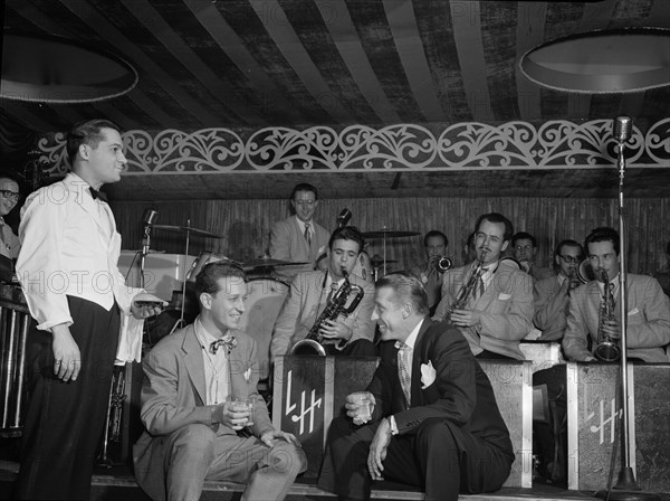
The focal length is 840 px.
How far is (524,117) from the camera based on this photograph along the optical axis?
292 inches

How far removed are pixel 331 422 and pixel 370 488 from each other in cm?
59

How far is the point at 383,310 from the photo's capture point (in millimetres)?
3768

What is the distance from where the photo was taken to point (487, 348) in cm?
509

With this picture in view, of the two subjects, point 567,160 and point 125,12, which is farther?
point 567,160

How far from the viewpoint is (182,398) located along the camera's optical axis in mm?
3695

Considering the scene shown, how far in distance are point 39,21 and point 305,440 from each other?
3.36 meters

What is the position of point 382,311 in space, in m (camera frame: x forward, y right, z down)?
(3.77, 0.21, 0.27)

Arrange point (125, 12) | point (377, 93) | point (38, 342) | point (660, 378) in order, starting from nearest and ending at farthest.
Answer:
point (38, 342) → point (660, 378) → point (125, 12) → point (377, 93)

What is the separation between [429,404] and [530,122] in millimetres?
4397

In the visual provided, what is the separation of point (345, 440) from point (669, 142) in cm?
483

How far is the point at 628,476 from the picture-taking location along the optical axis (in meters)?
3.94

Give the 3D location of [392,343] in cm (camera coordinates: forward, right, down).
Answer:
(388, 27, 43)

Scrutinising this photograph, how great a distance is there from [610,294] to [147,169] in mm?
4447

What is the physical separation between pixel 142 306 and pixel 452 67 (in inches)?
141

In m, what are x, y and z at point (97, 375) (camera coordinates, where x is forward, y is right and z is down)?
(3.30, -0.93, 0.49)

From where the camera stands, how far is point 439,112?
7332 millimetres

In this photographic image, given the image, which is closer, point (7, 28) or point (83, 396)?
point (83, 396)

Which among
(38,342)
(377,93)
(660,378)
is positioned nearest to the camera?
(38,342)

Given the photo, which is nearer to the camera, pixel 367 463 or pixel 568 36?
pixel 367 463

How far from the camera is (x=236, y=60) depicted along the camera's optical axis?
6.25 meters

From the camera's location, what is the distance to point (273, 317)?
5.98m

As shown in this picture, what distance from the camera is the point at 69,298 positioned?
10.5 feet
